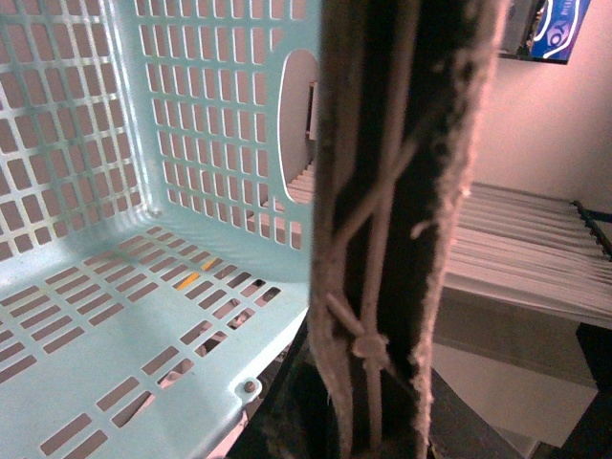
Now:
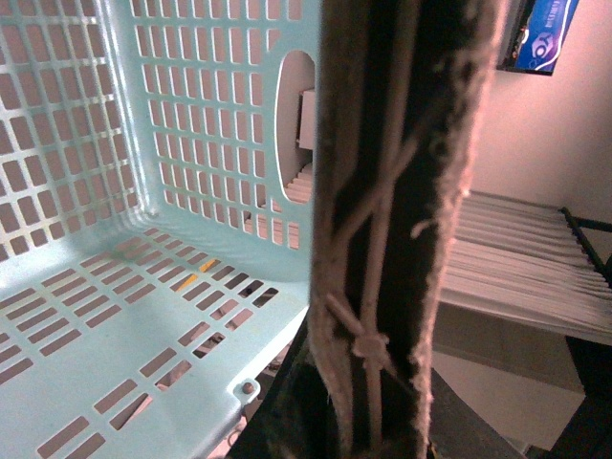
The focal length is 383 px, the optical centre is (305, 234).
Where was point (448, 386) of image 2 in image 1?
on the gripper
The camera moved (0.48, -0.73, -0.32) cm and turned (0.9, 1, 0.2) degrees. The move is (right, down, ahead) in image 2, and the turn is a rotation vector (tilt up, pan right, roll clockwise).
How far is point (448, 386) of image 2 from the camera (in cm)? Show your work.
Same point in image 1: it moves with the camera, so can't triangulate
Depth ≈ 6.6 cm
